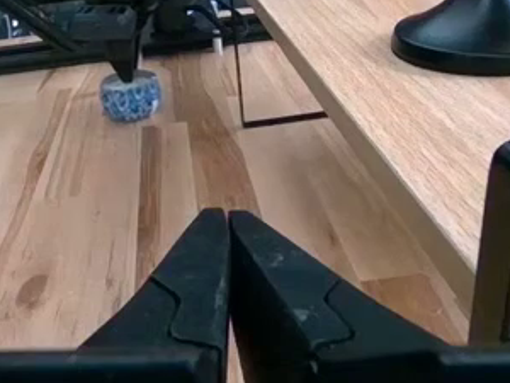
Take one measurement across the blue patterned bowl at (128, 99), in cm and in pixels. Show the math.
True size: about 5.9 cm
Edge pixels: (101, 100), (160, 92)
Apparent size = sqrt((160 - 101)^2 + (100 - 92)^2) = 60 px
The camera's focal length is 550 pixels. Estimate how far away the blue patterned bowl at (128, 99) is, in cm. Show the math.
Distance = focal length * true size / apparent size = 550 * 5.9 / 60 = 54.1 cm
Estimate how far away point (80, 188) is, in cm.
45.4
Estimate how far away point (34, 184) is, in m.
0.468
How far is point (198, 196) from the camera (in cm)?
42.2
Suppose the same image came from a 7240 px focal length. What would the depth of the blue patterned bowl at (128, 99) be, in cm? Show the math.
Distance = focal length * true size / apparent size = 7240 * 5.9 / 60 = 711.9 cm
